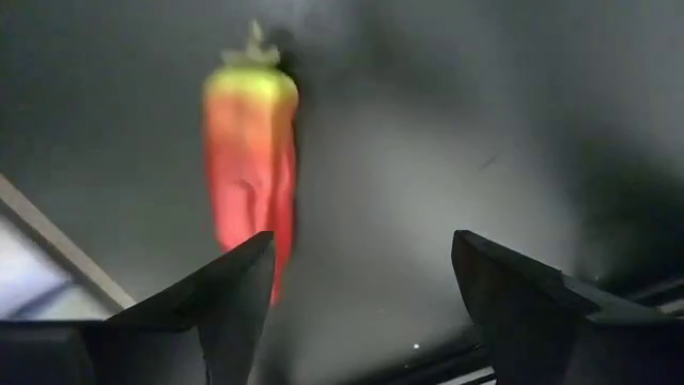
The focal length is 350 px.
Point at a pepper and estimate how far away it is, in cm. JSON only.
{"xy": [250, 91], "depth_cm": 14.3}
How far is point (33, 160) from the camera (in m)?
0.206
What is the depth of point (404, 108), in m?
0.176
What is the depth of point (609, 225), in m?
0.191
